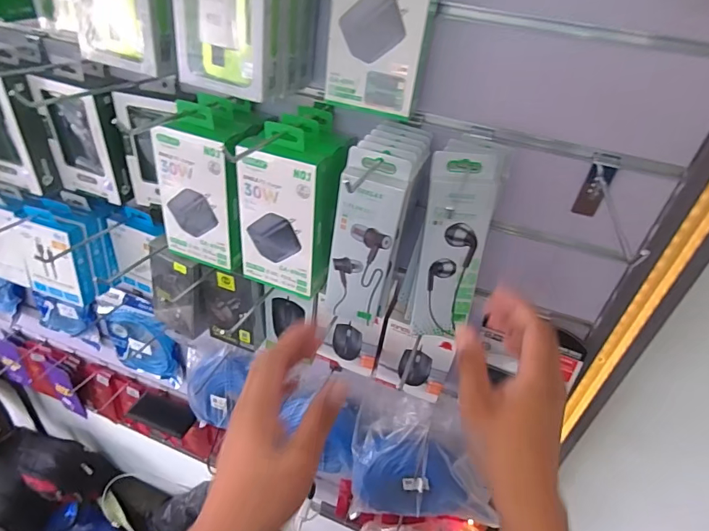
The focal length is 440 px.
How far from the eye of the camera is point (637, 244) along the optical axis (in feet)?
1.50

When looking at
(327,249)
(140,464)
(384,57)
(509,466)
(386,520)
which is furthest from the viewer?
(140,464)

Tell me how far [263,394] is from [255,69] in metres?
0.28

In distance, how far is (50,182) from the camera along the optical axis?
2.041 ft

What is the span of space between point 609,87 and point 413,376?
416mm

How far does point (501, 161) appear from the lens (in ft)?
1.38

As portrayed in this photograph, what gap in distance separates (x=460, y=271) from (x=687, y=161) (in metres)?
0.23

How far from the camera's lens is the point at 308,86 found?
479 millimetres

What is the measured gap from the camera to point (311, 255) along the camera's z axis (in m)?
0.47

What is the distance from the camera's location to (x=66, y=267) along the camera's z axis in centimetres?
65.4

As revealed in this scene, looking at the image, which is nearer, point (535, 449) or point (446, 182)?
point (535, 449)

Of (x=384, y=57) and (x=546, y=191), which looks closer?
(x=384, y=57)

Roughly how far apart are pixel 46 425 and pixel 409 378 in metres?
1.34

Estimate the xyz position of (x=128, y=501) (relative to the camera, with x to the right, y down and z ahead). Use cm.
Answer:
(-72.6, 75.6, 140.6)

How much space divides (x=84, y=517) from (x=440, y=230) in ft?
4.99

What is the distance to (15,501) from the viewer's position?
130.6 cm

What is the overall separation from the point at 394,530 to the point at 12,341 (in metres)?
1.01

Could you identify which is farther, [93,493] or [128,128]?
[93,493]

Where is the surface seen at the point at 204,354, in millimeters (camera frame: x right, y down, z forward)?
(-278, 164, 810)

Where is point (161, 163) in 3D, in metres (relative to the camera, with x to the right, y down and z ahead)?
(-0.212, -0.112, 0.482)

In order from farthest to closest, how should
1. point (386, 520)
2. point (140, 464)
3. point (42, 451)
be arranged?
point (140, 464), point (42, 451), point (386, 520)

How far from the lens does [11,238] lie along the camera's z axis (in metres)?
0.65

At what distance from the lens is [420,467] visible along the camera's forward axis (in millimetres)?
683
